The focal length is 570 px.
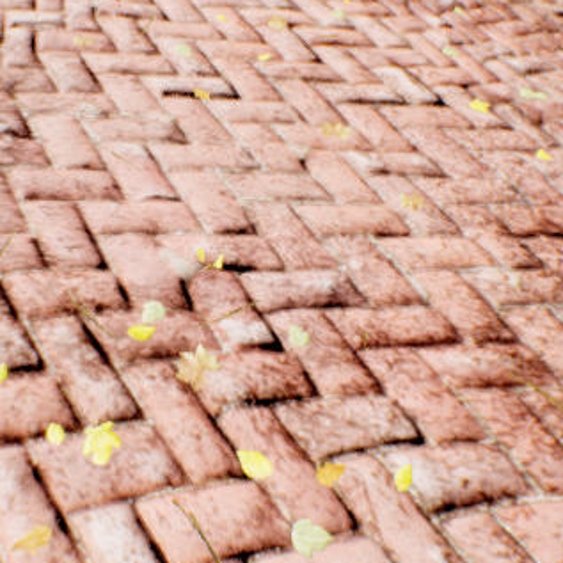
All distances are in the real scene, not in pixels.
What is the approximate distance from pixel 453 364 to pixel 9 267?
59.1 inches

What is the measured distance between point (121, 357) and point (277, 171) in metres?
1.04

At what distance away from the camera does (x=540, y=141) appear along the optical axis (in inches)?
112

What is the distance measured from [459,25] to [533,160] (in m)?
1.15

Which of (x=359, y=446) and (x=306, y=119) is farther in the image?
(x=306, y=119)

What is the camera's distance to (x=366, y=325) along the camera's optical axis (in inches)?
79.1

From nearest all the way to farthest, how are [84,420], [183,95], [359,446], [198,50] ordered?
[84,420], [359,446], [183,95], [198,50]

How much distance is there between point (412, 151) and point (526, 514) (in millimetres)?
1475

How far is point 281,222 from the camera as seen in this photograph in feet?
7.16

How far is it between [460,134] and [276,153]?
0.94 meters

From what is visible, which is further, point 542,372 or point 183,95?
point 183,95

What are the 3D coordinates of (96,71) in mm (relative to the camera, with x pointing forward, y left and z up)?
(2448, 854, 969)

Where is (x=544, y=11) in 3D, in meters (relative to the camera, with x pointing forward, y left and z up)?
(3.76, -1.66, 1.75)

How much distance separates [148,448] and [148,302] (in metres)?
0.47

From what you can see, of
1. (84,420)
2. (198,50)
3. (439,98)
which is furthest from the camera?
(439,98)

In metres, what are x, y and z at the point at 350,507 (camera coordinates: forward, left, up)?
(1.66, -0.17, -0.60)

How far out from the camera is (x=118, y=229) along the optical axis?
1982 millimetres

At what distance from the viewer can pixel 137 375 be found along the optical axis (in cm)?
170

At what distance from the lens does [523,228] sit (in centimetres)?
247

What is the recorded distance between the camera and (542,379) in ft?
6.75

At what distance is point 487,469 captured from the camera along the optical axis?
1.83m

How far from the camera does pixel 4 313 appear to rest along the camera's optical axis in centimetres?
170

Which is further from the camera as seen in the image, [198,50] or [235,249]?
[198,50]
